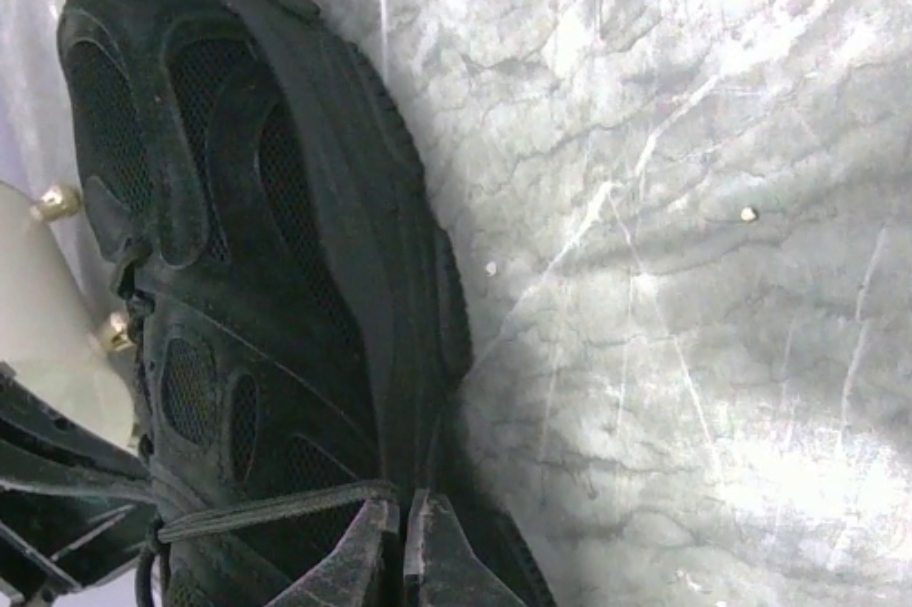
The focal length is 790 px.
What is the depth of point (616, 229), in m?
0.160
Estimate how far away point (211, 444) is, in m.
0.194
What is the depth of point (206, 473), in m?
0.193
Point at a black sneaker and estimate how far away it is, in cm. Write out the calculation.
Location: (271, 237)
Edge pixels: (131, 328), (455, 266)
Apparent size = √((455 - 131)² + (328 - 266)²) = 330 px
Real size ≈ 9.1 cm
Depth = focal length × real size / apparent size = 790 × 9.1 / 330 = 21.8 cm
